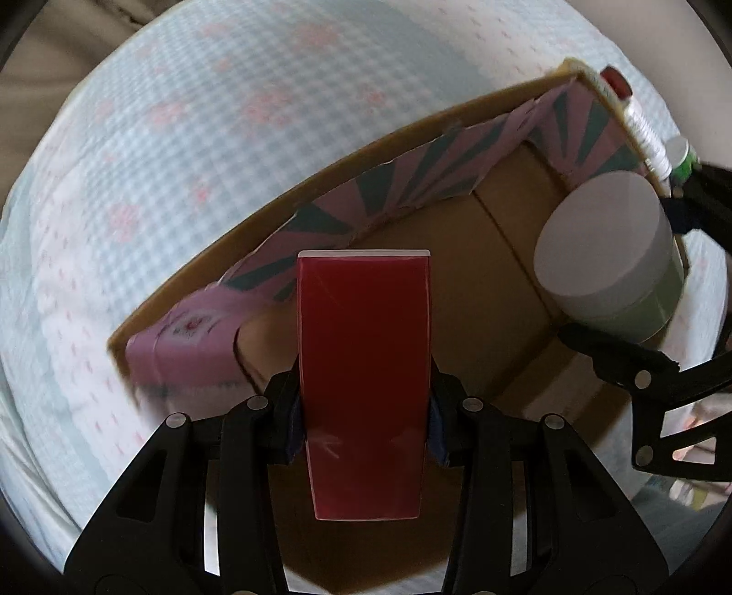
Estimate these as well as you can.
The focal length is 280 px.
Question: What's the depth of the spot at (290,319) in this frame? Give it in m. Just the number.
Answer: 0.17

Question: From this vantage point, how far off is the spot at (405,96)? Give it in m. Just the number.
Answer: 0.19

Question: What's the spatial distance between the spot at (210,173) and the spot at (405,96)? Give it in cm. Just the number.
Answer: 17

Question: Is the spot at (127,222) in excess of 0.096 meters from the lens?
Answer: Yes

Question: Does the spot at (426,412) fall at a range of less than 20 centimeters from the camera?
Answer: Yes

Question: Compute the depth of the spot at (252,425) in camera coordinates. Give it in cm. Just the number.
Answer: 7

